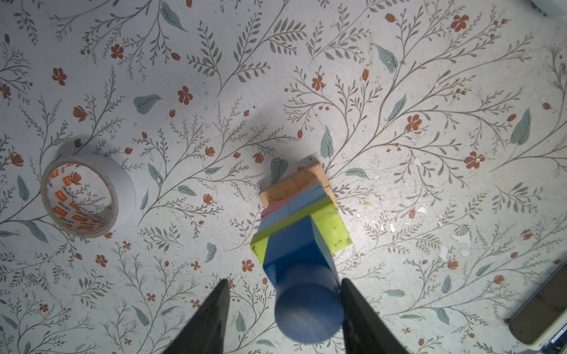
Does the end effector need a leftward or rightward shift to align with the tape roll? left
How far must the end effector move forward until its tips are level with the tape roll? (in mm) Leave out the unit. 155
